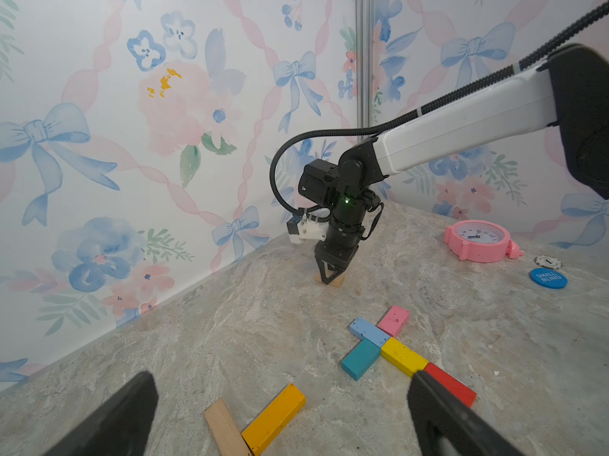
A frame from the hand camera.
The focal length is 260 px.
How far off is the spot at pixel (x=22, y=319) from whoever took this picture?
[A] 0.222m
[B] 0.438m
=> B
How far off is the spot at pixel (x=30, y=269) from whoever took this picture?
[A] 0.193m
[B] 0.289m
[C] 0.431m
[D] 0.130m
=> C
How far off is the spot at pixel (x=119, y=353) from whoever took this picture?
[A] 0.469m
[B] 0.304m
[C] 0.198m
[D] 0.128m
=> A
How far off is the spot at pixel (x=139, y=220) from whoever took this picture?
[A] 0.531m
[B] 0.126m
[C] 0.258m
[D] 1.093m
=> A
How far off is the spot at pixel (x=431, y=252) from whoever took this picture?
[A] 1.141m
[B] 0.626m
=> B
